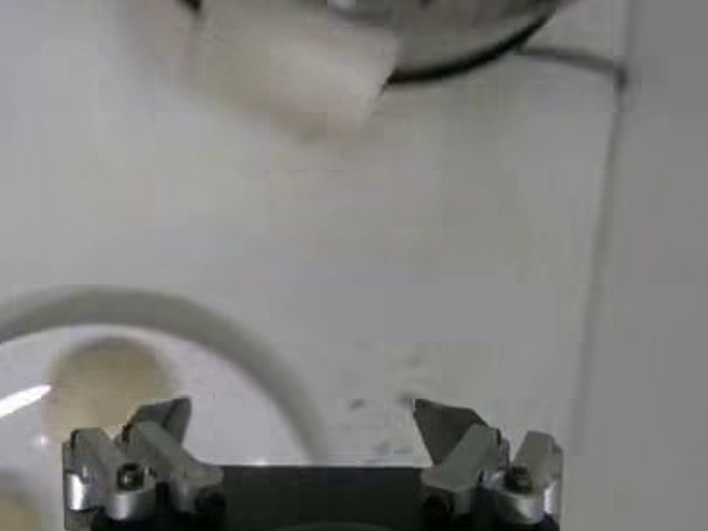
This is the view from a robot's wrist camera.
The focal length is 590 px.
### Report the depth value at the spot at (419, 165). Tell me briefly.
The spot at (419, 165) is at a depth of 19.3 in.

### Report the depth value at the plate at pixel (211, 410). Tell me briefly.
The plate at pixel (211, 410) is at a depth of 15.9 in.

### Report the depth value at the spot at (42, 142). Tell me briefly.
The spot at (42, 142) is at a depth of 15.4 in.

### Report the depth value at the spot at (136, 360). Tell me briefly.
The spot at (136, 360) is at a depth of 15.1 in.

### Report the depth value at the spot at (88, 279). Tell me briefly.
The spot at (88, 279) is at a depth of 15.6 in.

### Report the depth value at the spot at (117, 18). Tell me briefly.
The spot at (117, 18) is at a depth of 16.3 in.

